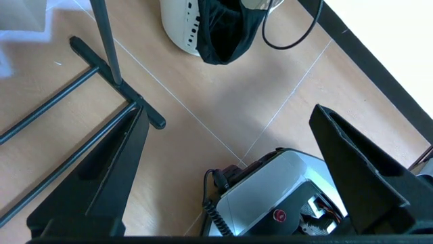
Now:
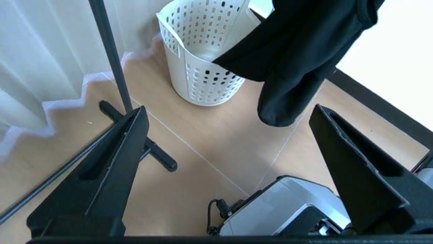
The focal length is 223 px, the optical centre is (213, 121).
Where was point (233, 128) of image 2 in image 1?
[230, 85]
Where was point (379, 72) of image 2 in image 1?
[391, 39]
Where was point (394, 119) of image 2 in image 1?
[388, 90]
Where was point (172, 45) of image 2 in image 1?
out of view
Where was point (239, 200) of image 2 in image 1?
[232, 167]
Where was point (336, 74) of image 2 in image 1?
[344, 33]
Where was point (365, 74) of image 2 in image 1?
[375, 38]
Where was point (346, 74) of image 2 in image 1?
[356, 35]
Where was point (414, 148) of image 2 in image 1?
[399, 121]
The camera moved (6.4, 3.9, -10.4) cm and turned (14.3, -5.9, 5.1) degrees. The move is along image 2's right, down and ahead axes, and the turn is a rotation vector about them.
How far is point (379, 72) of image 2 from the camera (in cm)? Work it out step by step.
Same point in image 1: (391, 39)
Lens distortion: small
Corrected for the turn = (391, 39) rotated by (-14.3, 5.9, -5.1) degrees = (412, 77)
Parallax in x = 412 - 379 = 33 px
Pixels from centre = 412 - 213 = 199 px
Depth = (focal length * move right - pixels from centre * move ahead) / parallax = (223 * 6.4 - 199 * (-10.4)) / 33 = (1427.2 - (-2069.6)) / 33 = 3496.8 / 33 = 106.0 cm
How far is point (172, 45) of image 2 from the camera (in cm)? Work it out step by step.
Same point in image 1: out of view, so can't triangulate
Estimated depth ~ 76.2 cm
